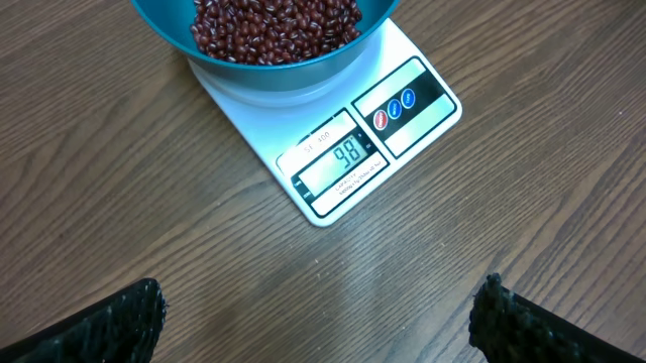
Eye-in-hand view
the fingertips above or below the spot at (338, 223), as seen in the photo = Below.
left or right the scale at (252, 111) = Left.
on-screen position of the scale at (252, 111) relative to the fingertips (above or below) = Above.
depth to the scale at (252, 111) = 24.6 cm.
